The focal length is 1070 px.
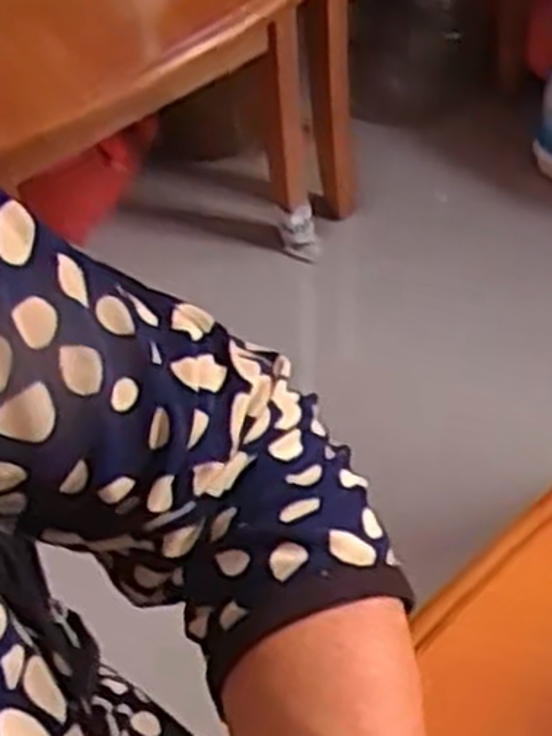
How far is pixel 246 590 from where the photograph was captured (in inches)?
12.39

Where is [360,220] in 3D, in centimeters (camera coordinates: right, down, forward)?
(11.8, -20.4, 147.2)

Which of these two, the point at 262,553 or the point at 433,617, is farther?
the point at 433,617

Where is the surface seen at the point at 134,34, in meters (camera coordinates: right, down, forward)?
(-0.139, -0.332, 1.079)

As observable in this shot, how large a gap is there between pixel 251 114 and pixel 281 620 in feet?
4.086

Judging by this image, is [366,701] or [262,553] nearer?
[366,701]

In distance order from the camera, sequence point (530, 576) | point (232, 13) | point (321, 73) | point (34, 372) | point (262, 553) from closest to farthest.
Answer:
point (34, 372) → point (262, 553) → point (530, 576) → point (232, 13) → point (321, 73)

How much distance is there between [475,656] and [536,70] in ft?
4.260

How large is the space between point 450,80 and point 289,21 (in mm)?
503

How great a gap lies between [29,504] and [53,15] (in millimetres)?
869

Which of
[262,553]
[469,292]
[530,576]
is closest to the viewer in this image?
[262,553]

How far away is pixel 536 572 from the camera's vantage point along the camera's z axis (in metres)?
0.356

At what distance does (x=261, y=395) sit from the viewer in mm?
337

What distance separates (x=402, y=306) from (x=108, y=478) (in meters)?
1.155

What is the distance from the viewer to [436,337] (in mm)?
1400

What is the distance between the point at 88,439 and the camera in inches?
11.70

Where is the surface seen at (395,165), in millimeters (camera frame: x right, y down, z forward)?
(173, -294, 1535)

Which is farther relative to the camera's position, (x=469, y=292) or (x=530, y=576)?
(x=469, y=292)

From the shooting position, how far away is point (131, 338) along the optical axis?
0.303m

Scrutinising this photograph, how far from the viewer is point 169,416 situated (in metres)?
0.308

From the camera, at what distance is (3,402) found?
276mm

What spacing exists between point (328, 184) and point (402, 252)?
14.2cm

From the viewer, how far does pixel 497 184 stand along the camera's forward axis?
58.56 inches
